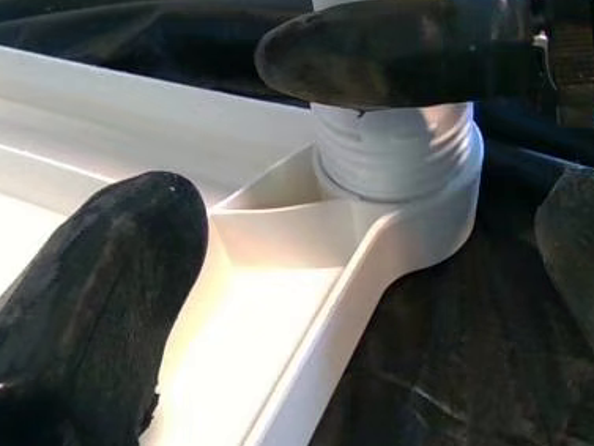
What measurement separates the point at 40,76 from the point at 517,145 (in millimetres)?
197

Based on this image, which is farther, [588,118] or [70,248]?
[588,118]

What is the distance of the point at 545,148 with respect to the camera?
222mm

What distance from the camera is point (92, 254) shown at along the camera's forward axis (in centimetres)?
7.2

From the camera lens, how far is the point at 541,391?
17.5 centimetres

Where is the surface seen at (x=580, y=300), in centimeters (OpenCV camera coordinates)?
(4.0, 1.1, 9.1)

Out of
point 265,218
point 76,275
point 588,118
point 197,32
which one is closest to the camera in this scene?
point 76,275

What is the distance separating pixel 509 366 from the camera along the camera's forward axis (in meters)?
0.18

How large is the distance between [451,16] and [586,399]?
0.351 ft

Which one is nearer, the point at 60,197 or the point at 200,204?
the point at 200,204

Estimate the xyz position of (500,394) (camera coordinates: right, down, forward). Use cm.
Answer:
(5.6, 4.6, 17.8)

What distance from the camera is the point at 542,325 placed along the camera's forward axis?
184 millimetres

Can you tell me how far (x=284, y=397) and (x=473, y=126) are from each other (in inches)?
3.69

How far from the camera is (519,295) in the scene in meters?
0.19

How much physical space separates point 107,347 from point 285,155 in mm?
156

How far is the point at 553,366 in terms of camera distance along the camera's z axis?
178mm

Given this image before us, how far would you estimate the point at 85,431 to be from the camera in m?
0.07

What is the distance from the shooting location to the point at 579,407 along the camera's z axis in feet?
0.56

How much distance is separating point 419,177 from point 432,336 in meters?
0.05

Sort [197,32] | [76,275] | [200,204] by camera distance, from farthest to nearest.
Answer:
[197,32]
[200,204]
[76,275]

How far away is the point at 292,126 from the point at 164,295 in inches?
5.25

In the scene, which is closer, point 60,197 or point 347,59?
point 347,59

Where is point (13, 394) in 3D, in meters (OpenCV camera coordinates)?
(-0.025, 0.015, 0.059)
